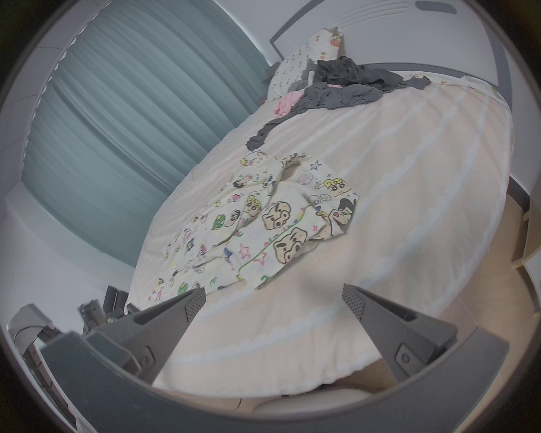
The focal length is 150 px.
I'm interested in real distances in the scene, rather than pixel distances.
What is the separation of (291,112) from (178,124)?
1.277 metres

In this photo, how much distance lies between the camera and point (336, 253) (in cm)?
16.3

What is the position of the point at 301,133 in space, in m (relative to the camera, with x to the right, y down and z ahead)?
(0.092, -0.242, 0.386)

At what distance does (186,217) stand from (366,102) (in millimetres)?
753

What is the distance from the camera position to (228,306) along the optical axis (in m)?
0.209

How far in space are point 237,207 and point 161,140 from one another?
1504 mm

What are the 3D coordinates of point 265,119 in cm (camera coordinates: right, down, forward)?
(-2.8, -52.2, 69.4)

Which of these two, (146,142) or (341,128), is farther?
(146,142)

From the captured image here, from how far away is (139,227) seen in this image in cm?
151.8

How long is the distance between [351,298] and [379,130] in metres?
0.308

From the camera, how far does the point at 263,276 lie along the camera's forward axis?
195 millimetres

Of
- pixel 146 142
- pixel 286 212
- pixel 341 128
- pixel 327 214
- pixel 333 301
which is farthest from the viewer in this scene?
pixel 146 142

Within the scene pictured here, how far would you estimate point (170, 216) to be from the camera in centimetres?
77.3

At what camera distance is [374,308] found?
0.191 ft

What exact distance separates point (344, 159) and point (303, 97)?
40.9 centimetres

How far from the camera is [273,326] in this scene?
15.5cm

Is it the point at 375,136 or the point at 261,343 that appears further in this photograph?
the point at 375,136

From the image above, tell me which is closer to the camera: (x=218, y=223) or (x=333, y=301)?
(x=333, y=301)

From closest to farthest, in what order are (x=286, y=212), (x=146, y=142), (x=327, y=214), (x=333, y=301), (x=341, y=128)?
(x=333, y=301), (x=327, y=214), (x=286, y=212), (x=341, y=128), (x=146, y=142)

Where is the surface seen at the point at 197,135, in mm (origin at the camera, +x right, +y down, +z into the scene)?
(-742, -828, 1274)

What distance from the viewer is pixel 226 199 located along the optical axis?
38.5 cm

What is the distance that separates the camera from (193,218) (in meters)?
0.465

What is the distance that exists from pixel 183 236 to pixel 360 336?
52.2 centimetres
